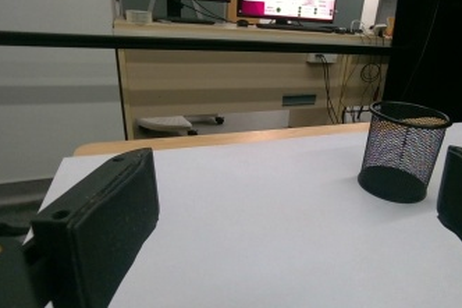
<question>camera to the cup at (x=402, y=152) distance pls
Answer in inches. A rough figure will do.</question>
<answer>That's 13 inches.</answer>
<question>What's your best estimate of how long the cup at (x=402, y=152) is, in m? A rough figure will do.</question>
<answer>Probably 0.13 metres.</answer>
